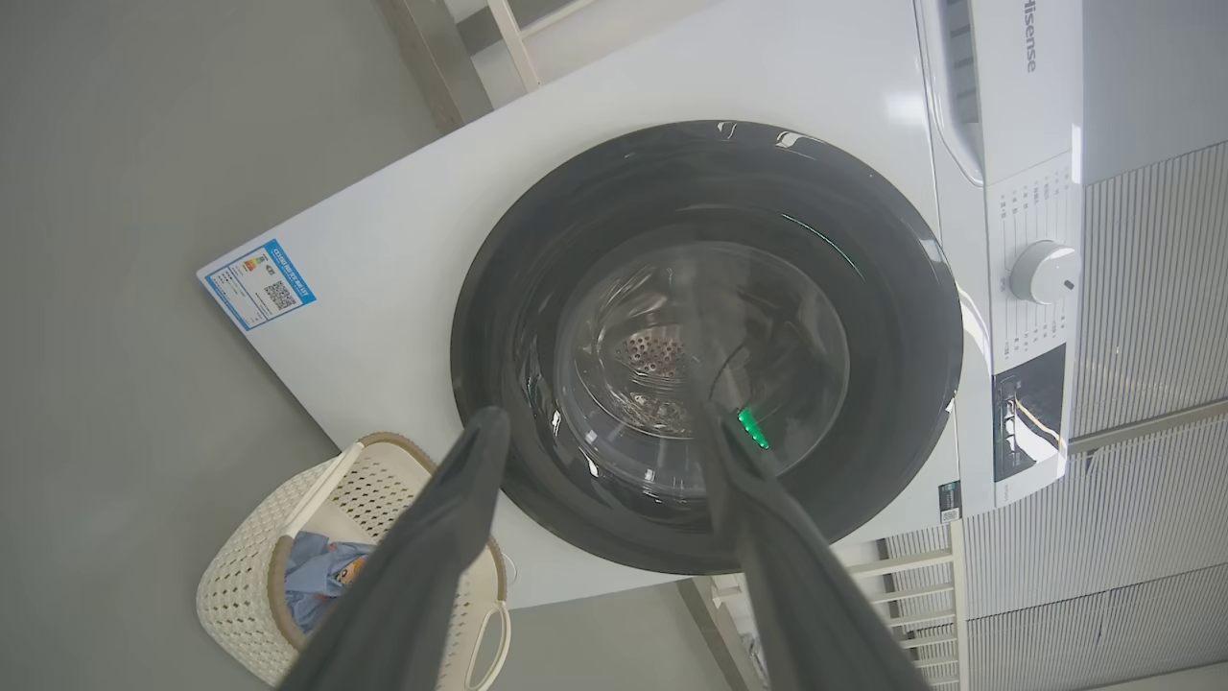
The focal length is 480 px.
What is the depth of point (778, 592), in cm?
7.1
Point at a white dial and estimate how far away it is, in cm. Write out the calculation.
Position in the image: (1045, 272)
Opposite edges: (1035, 303), (1052, 241)
Size in pixels = sqrt((1052 - 1035)^2 + (303 - 241)^2) = 64 px
Actual size ≈ 5.5 cm
Depth = focal length * actual size / size in pixels = 480 * 5.5 / 64 = 41.2 cm
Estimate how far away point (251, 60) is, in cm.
62.8
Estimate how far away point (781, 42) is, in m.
0.340
